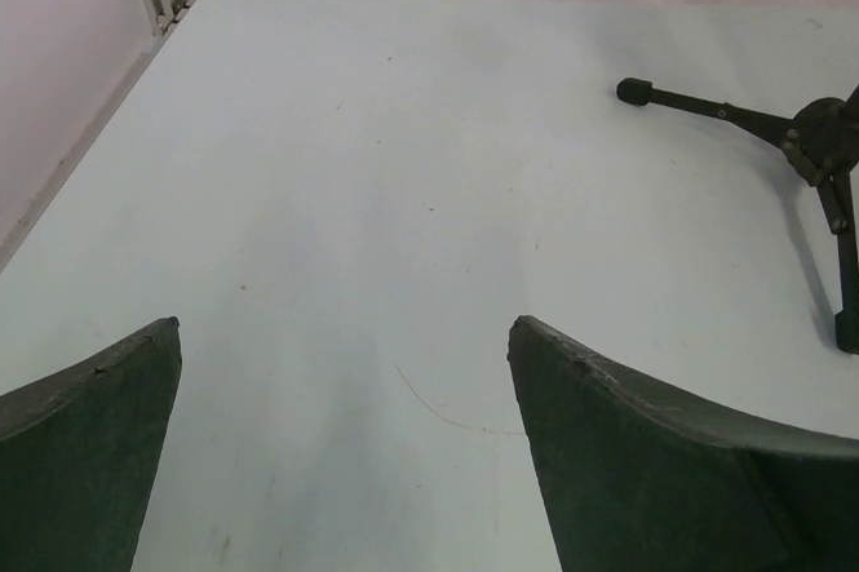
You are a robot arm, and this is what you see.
In which direction and by how much should the end effector translate sideways to align with the stand located at column 836, row 133?
(1) 260 mm to the right
(2) 260 mm to the left
(1) 260 mm to the right
How far in the gripper's pointing direction does the stand located at column 836, row 133 lie beyond the fingertips?
(1) 259 mm
(2) 98 mm
(3) 159 mm
(4) 60 mm
(3) 159 mm
